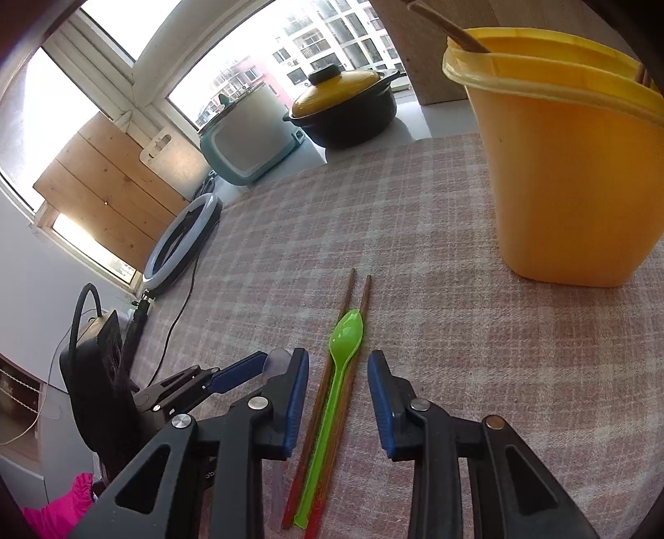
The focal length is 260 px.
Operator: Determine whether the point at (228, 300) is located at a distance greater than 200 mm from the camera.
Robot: Yes
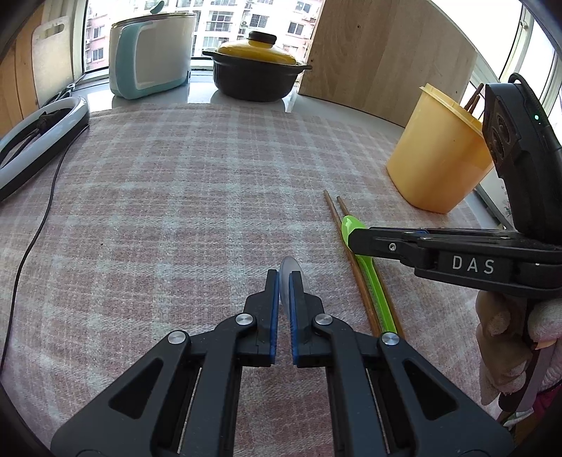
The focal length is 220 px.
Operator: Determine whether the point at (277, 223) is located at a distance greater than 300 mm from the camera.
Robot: No
